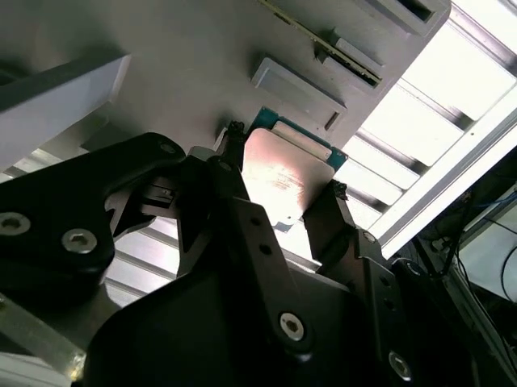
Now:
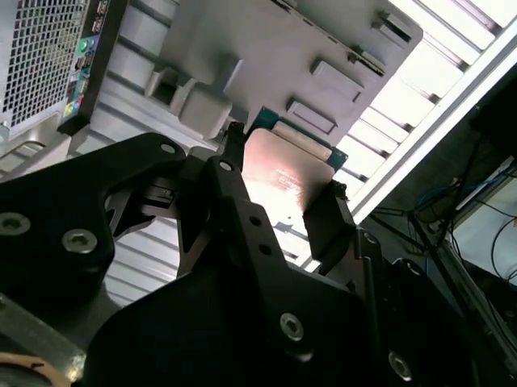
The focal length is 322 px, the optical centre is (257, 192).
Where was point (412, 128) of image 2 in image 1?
[424, 167]
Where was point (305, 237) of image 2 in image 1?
hidden
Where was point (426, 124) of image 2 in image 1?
[447, 162]
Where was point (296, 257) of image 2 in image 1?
hidden
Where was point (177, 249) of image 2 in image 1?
hidden
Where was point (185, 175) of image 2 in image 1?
on the gripper
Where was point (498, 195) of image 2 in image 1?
[511, 213]
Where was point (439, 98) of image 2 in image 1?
[473, 121]
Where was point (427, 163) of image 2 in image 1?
hidden
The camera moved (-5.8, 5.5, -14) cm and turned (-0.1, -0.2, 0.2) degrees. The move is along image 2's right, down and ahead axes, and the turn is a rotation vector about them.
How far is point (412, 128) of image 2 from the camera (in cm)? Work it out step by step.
In image 1: (424, 167)
Lens distortion: small
With the camera's turn undone = (424, 167) rotated by (0.1, 0.2, -0.2) degrees = (425, 166)
Shift in y = 166 - 128 = 38 px
Pixels from centre = 166 - 192 = -26 px
Depth = (focal length * move down - pixels from centre * move ahead) / shift = (322 * 5.5 - (-26) * (-14)) / 38 = (1771 - 364) / 38 = 1407 / 38 = 37.0 cm
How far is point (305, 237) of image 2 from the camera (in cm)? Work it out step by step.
In image 1: hidden, so can't triangulate
Depth ~ 46.3 cm
